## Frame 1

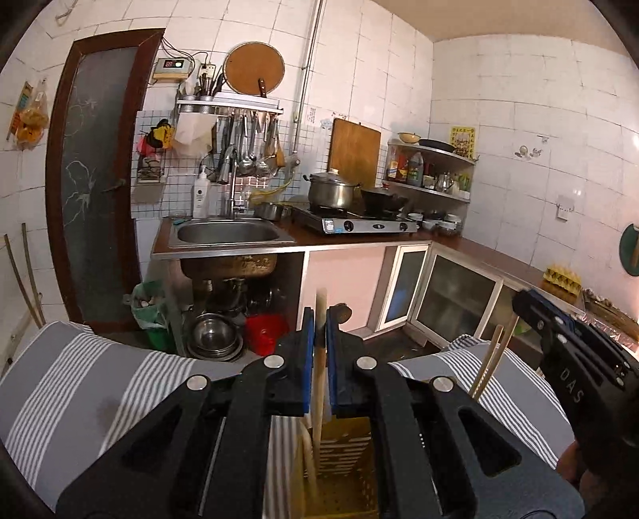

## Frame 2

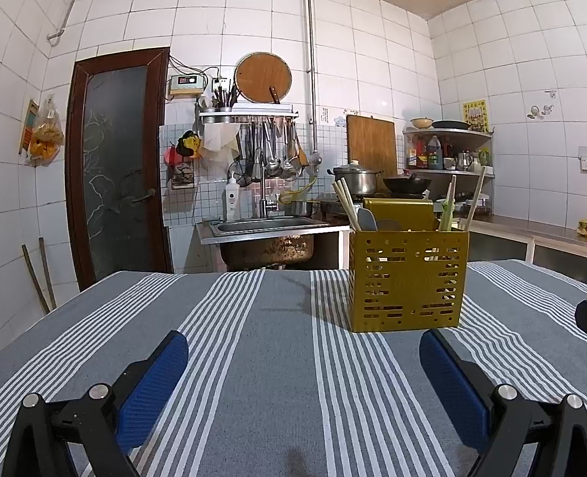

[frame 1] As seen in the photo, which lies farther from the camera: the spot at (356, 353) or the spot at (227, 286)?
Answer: The spot at (227, 286)
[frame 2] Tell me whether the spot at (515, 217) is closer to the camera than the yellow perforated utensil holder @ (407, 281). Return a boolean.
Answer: False
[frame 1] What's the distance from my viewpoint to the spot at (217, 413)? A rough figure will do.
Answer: ~6cm
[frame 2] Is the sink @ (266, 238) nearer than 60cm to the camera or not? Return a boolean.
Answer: False
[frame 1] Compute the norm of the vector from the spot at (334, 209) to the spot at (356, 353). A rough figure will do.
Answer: ~120cm
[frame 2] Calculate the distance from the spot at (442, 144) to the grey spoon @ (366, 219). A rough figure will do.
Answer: ~207cm
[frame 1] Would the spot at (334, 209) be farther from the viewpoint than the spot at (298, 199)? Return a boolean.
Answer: False
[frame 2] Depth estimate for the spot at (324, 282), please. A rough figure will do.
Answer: ~50cm
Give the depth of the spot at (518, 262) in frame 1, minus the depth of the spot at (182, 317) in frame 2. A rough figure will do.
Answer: 96cm
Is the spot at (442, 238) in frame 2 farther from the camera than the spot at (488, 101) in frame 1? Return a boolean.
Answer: False
